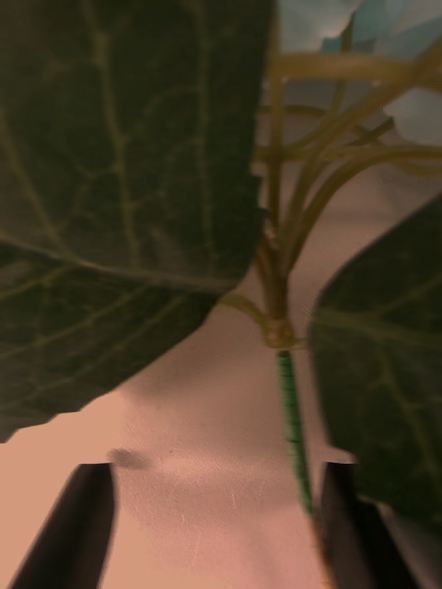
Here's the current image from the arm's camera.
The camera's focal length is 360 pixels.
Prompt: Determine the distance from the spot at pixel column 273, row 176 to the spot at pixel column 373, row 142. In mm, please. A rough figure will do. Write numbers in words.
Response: Twenty-four millimetres

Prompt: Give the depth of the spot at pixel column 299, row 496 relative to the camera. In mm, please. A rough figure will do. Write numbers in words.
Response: One hundred thirteen millimetres

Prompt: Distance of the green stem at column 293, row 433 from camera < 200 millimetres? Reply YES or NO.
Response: YES

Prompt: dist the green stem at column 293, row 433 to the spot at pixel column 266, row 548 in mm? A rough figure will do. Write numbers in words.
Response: Forty-eight millimetres

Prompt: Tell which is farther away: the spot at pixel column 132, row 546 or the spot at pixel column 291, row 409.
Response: The spot at pixel column 132, row 546

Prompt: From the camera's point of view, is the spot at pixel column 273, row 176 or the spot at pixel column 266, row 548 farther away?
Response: The spot at pixel column 266, row 548

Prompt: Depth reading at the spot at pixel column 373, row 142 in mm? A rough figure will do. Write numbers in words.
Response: Eighty-one millimetres

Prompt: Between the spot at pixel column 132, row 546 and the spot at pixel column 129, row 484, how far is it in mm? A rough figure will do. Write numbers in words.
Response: Twenty-eight millimetres

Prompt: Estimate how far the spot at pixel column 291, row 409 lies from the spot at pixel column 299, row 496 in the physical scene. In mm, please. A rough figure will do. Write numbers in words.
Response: Thirty-three millimetres

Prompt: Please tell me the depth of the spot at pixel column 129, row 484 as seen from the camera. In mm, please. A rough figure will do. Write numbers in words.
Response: One hundred sixteen millimetres

